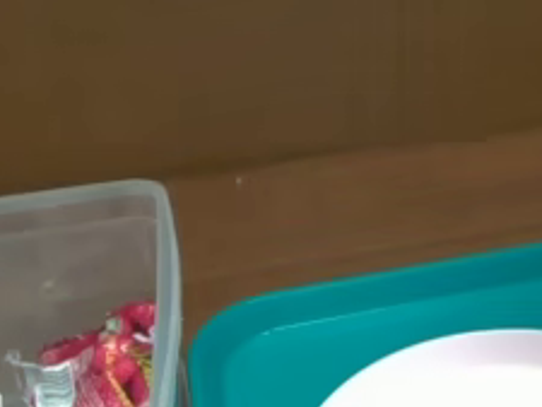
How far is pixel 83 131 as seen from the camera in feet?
1.985

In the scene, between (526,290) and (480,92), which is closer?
(526,290)

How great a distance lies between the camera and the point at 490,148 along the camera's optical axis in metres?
0.604

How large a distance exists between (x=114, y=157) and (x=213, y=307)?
0.213 meters

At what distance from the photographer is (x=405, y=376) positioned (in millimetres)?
336

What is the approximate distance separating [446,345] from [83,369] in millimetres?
157

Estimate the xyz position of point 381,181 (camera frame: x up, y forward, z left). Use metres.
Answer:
(0.015, 0.571, -0.082)

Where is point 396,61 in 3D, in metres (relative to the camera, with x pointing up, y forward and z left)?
(0.108, 0.602, -0.097)

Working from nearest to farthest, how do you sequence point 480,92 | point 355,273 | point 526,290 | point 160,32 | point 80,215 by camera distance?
point 80,215 < point 526,290 < point 355,273 < point 160,32 < point 480,92

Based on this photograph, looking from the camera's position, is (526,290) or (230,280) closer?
(526,290)

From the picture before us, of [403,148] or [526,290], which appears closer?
[526,290]

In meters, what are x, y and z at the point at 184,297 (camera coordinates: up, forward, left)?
(-0.055, 0.459, 0.049)

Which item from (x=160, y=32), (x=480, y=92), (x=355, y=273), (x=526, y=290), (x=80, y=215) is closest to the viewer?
(x=80, y=215)

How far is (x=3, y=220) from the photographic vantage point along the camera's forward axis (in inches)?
13.45

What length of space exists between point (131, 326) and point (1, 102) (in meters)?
0.309

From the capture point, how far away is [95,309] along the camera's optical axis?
0.362 meters

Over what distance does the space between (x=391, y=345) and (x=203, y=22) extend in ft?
0.973

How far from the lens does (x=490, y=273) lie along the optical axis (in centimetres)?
42.1

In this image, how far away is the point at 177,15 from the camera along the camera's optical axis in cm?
57.4

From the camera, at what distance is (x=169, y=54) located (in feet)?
1.919

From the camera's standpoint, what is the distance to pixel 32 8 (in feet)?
1.852

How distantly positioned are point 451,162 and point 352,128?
0.275ft

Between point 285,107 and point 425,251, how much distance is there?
0.189 metres
